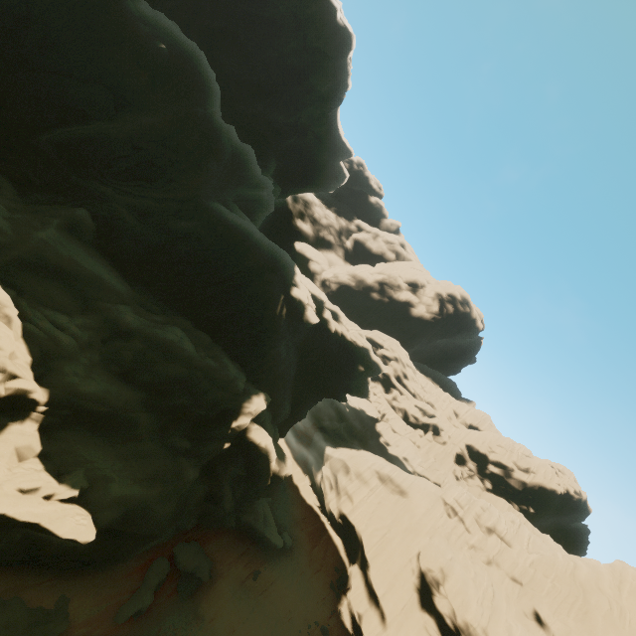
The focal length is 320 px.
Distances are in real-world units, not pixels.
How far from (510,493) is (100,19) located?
65005 mm

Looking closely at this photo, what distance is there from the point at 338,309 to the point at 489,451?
36668mm

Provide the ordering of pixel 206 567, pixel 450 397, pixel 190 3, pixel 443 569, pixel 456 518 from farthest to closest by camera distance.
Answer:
1. pixel 450 397
2. pixel 456 518
3. pixel 190 3
4. pixel 443 569
5. pixel 206 567

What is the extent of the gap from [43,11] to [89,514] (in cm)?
2331

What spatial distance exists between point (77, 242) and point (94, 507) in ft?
46.1

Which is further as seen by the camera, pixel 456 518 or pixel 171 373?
pixel 456 518

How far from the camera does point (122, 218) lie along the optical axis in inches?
867

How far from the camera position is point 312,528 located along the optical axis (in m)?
35.0

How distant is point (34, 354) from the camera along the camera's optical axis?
12125 millimetres

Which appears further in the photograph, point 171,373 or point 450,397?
point 450,397

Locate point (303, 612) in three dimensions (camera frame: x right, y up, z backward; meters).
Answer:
(-1.19, -24.42, -26.36)

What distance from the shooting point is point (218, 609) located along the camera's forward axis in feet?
72.7

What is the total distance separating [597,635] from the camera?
24281 mm

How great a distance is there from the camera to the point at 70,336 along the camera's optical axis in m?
14.4

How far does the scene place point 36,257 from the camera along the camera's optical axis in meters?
15.1

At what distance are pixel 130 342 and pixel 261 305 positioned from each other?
10569 mm

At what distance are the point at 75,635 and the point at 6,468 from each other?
35.1ft

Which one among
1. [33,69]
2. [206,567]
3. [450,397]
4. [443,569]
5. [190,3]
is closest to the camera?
[33,69]

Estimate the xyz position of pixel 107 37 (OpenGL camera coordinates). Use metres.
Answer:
(-11.25, 15.02, -17.02)

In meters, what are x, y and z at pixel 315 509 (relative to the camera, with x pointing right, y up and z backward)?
(-0.30, -23.14, -38.47)

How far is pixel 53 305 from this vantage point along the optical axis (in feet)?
49.8

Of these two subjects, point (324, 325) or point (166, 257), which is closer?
point (166, 257)

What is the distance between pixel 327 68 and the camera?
3878 centimetres
